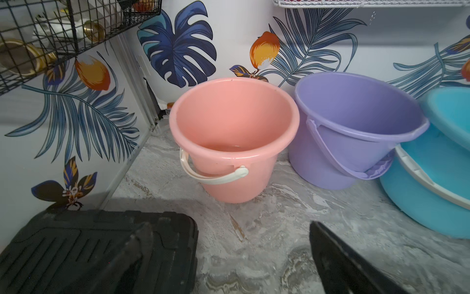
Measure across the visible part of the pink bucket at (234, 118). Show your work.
Real size ~ 21.3 cm
Opposite edges: (199, 181), (257, 79)
Size in the image = sqrt((257 - 199)**2 + (181 - 79)**2) = 117 px
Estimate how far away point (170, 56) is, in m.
0.480
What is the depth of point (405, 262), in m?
0.263
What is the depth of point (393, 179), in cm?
30.2
